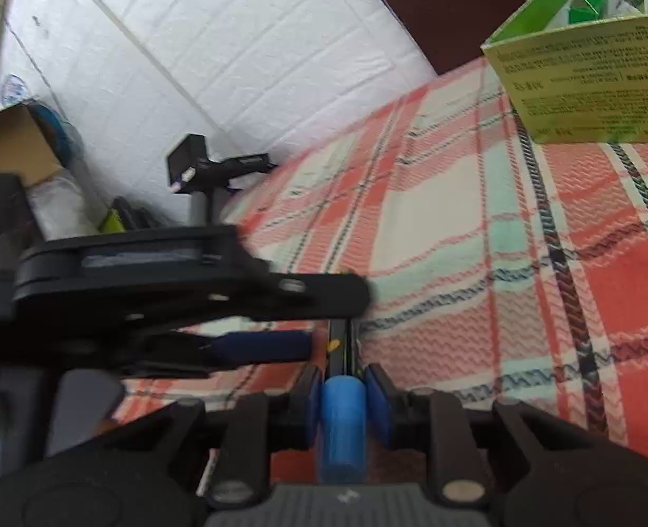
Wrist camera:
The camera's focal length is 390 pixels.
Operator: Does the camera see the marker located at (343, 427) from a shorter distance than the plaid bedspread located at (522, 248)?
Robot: Yes.
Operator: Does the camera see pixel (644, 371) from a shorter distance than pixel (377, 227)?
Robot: Yes.
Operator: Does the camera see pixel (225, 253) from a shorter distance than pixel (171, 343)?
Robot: Yes.
